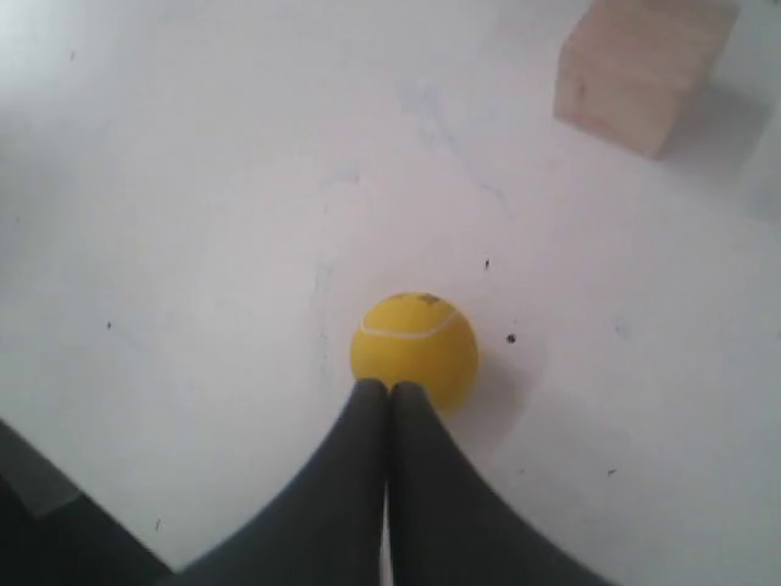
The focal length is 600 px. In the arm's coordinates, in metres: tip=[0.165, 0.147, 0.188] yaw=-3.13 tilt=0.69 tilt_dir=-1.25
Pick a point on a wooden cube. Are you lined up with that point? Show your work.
Wooden cube: pixel (636, 60)
Going straight down, the gripper lands at: (471, 443)
Error right in the picture ≈ 0.082 m
Error up in the picture ≈ 0.165 m
Picture right, in the arm's axes = (cos(yaw), sin(yaw)) = (cos(-3.13), sin(-3.13)) = (-1.000, -0.012)
Picture up, in the arm's axes = (-sin(yaw), cos(yaw)) = (0.012, -1.000)
Move = error right · picture right + error up · picture up = 0.082 · (-1.000, -0.012) + 0.165 · (0.012, -1.000) = (-0.080, -0.166) m
New position = tip + move = (0.165, 0.147) + (-0.080, -0.166) = (0.085, -0.019) m
Length of the move = √((-0.080)² + (-0.166)²) = 0.184 m
Lined up (within 0.02 m)? 0.184 ≥ 0.02, so no
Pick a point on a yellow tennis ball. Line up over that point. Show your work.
Yellow tennis ball: pixel (416, 338)
Going straight down, the gripper lands at: (471, 443)
Error right in the picture ≈ -0.016 m
Error up in the picture ≈ 0.040 m
Picture right, in the arm's axes = (cos(yaw), sin(yaw)) = (cos(-3.13), sin(-3.13)) = (-1.000, -0.012)
Picture up, in the arm's axes = (-sin(yaw), cos(yaw)) = (0.012, -1.000)
Move = error right · picture right + error up · picture up = -0.016 · (-1.000, -0.012) + 0.040 · (0.012, -1.000) = (0.016, -0.040) m
New position = tip + move = (0.165, 0.147) + (0.016, -0.040) = (0.181, 0.107) m
Length of the move = √(0.016² + (-0.040)²) = 0.043 m
Lined up before moving (within 0.02 m)? 0.043 ≥ 0.02, so no
